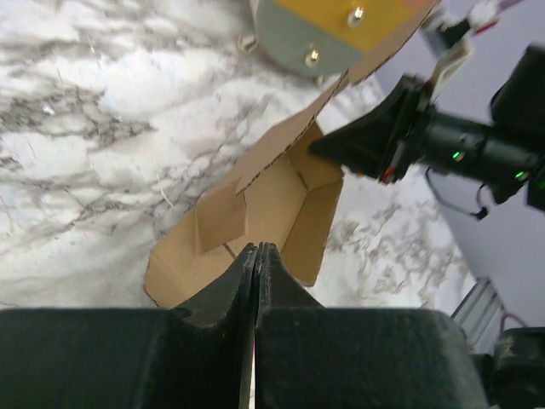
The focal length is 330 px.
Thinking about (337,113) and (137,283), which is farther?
(337,113)

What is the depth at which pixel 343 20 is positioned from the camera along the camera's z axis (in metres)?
0.42

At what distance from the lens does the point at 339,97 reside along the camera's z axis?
0.60m

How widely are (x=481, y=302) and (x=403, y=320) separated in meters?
0.76

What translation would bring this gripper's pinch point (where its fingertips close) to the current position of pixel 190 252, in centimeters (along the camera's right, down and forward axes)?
(-5.0, 1.1, 7.6)

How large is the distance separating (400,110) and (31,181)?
0.32m

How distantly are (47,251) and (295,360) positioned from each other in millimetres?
270

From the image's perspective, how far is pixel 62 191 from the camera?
0.857 ft

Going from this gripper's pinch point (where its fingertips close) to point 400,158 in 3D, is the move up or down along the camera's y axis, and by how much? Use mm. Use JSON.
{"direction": "up", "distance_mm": 68}

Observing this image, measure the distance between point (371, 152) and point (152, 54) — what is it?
10.36 inches

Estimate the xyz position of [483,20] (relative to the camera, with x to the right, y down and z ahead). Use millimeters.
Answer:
(165, -150, 263)

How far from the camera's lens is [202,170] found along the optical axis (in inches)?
13.91

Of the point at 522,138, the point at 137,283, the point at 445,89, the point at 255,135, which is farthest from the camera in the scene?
the point at 445,89

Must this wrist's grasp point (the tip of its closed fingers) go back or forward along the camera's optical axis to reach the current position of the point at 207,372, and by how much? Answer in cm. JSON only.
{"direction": "back", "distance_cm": 9.8}

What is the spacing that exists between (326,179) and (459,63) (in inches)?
6.70

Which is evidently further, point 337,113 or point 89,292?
point 337,113

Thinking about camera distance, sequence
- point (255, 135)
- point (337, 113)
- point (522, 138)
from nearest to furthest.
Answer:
point (522, 138) < point (255, 135) < point (337, 113)

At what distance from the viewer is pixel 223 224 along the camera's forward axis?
21.9cm

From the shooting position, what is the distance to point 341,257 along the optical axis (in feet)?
1.46

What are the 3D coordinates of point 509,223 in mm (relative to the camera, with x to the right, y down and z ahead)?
(465, 29, 656)

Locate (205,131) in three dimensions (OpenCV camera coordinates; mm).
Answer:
(-79, -87, 375)

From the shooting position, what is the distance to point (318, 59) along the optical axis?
46.6 cm

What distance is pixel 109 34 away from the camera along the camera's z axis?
13.48 inches

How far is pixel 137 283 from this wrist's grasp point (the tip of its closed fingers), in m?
0.17

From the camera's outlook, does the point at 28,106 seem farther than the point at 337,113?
No

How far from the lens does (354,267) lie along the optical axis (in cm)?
45.3

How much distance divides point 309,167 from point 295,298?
316mm
